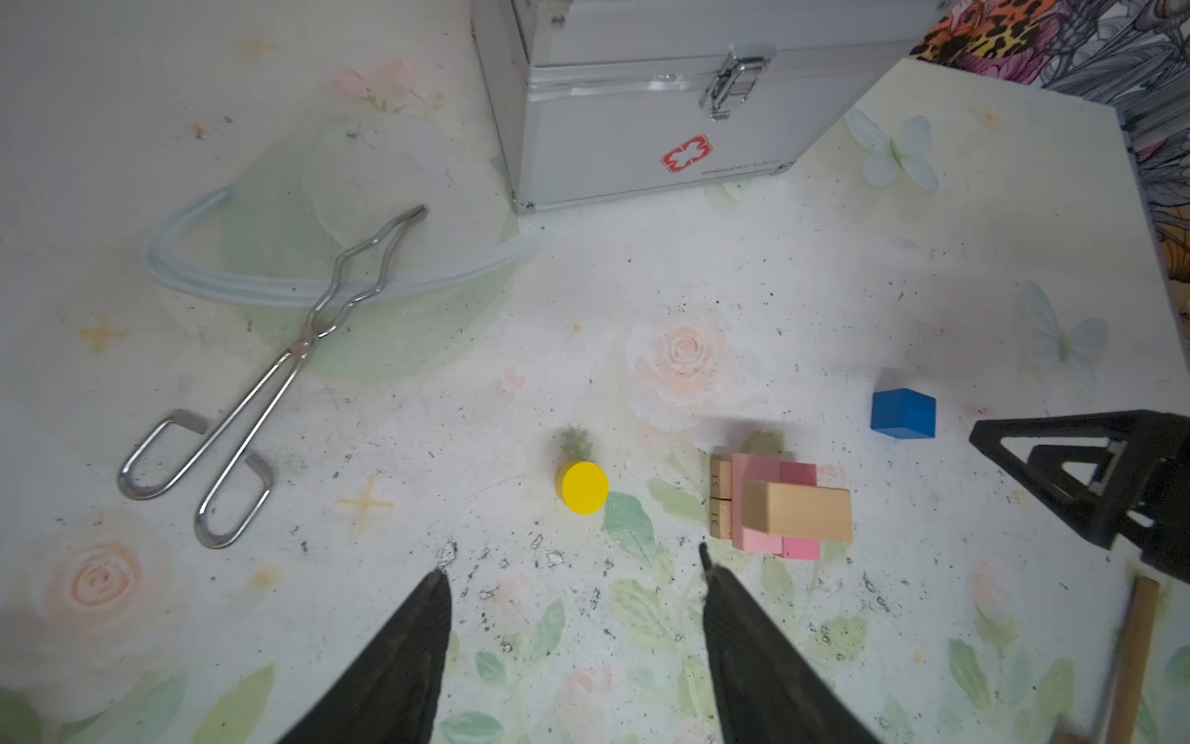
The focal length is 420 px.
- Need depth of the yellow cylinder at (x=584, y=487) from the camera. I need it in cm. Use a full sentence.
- From where the picture was taken, the yellow cylinder at (x=584, y=487) is about 26.2 centimeters away.
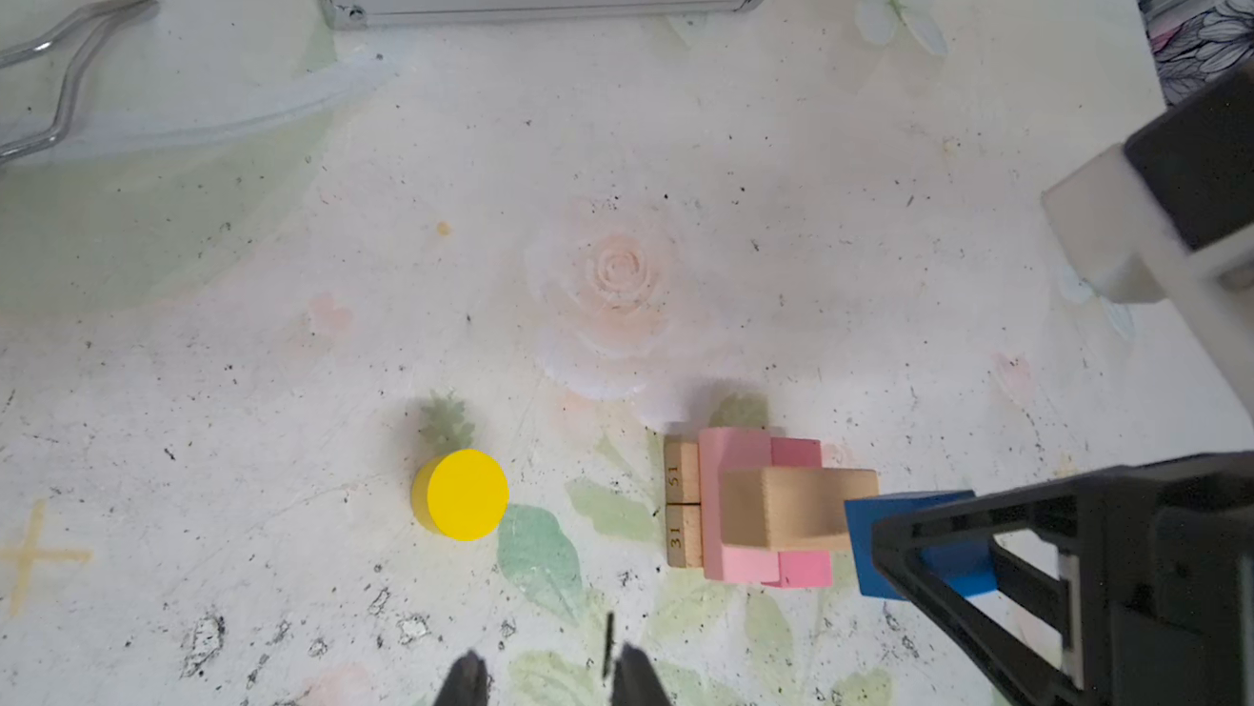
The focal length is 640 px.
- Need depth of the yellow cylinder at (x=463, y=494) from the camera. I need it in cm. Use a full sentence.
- From where the picture was taken, the yellow cylinder at (x=463, y=494) is about 22.9 centimeters away.
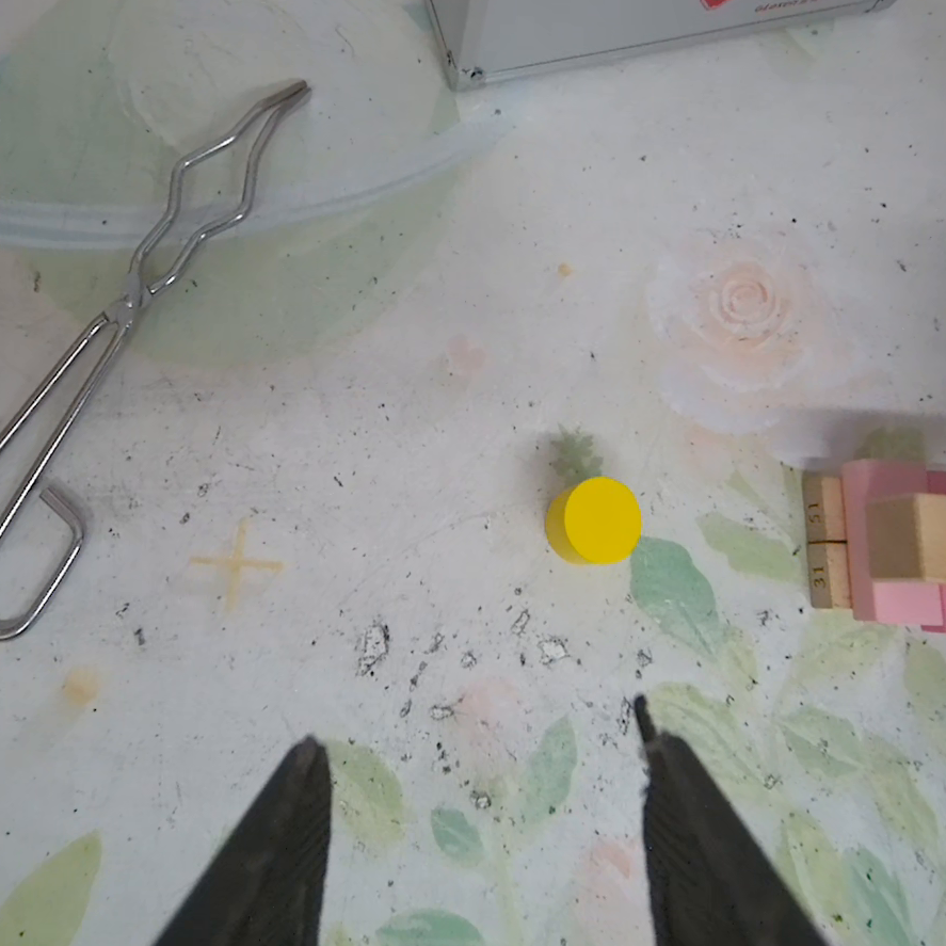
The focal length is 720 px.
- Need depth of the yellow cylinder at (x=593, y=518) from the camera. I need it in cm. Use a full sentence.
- From where the picture was taken, the yellow cylinder at (x=593, y=518) is about 26.7 centimeters away.
